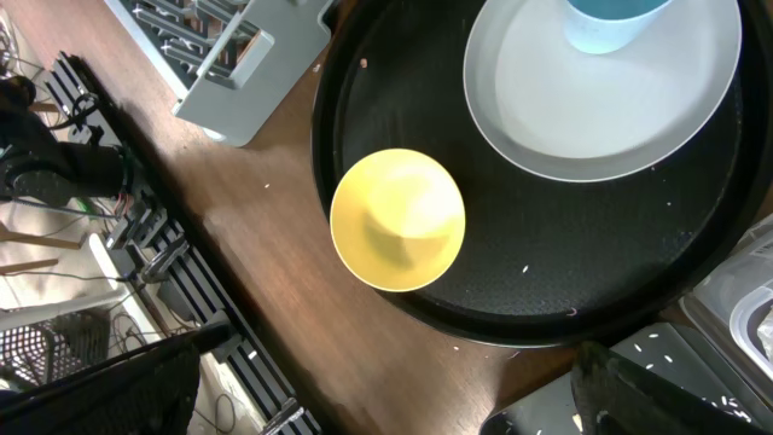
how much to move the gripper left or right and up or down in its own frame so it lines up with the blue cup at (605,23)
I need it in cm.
right 13.5 and up 8.0

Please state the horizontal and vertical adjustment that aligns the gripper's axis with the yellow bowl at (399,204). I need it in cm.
right 1.3 and down 7.3

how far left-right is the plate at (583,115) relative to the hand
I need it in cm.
right 16.1

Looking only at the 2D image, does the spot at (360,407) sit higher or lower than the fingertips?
lower

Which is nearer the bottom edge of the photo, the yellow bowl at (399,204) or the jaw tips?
the jaw tips

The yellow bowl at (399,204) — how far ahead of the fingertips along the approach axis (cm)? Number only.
27.1

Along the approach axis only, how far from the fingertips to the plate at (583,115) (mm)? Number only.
251

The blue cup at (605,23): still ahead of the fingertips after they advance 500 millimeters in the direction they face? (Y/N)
N

